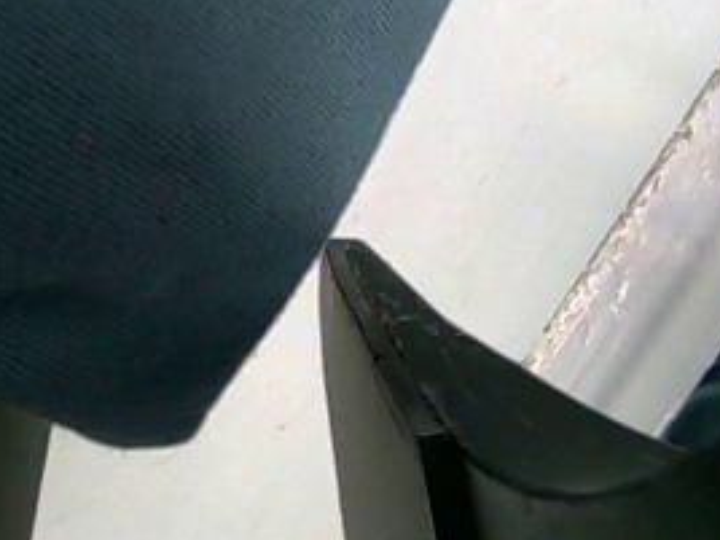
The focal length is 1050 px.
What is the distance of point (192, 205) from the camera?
104mm

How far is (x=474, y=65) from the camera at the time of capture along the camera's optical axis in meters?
0.23

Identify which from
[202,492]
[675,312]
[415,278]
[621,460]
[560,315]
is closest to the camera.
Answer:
[621,460]

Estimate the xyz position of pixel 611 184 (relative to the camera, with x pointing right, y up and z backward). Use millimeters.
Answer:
(87, 31, -381)

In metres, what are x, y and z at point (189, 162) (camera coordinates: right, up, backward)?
(-0.017, 0.010, -0.101)

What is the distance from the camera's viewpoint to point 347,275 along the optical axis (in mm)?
126

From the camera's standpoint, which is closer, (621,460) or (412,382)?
(621,460)

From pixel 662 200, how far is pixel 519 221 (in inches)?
6.15

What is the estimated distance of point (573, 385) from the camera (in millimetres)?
521

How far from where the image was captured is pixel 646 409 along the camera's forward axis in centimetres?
78.2

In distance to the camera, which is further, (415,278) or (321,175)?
(415,278)

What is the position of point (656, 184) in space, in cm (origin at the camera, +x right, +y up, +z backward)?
(11.7, 3.5, -43.3)

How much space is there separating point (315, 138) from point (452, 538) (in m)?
0.05

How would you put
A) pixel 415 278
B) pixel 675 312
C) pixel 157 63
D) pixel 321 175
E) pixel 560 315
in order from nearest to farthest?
pixel 157 63 < pixel 321 175 < pixel 415 278 < pixel 560 315 < pixel 675 312

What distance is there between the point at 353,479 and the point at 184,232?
3.5cm

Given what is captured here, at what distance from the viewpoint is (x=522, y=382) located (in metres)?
0.10

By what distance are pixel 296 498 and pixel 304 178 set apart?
0.630 feet

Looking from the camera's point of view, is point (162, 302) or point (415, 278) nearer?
point (162, 302)

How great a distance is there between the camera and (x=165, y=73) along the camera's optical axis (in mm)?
95

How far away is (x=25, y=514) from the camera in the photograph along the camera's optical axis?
12.9 centimetres

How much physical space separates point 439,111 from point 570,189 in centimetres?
12.4

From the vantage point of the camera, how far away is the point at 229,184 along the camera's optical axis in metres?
0.11

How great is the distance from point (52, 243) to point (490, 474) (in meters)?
0.05
